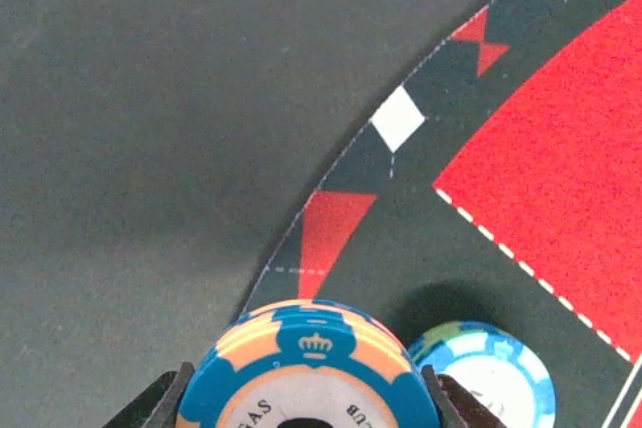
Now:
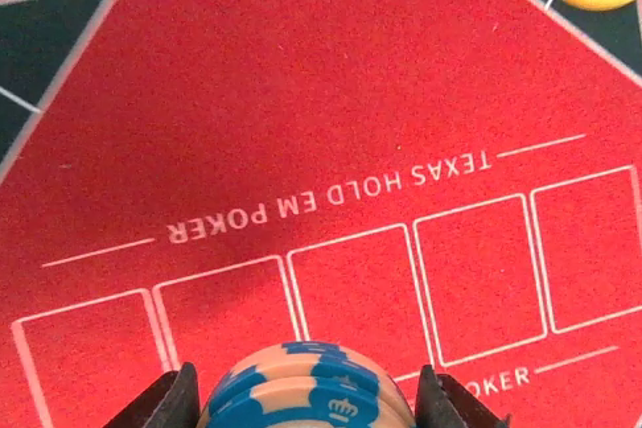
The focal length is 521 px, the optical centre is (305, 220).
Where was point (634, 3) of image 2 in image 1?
out of view
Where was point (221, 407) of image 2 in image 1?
on the gripper
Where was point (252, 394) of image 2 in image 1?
moved
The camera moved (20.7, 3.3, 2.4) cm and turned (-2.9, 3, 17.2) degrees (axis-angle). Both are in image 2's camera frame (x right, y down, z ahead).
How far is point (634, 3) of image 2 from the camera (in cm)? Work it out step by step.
Same point in image 1: out of view, so can't triangulate
Depth by eye: about 15.2 cm
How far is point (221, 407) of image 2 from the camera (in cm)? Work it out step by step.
Same point in image 1: it moves with the camera, so can't triangulate
Depth by eye: about 8.2 cm
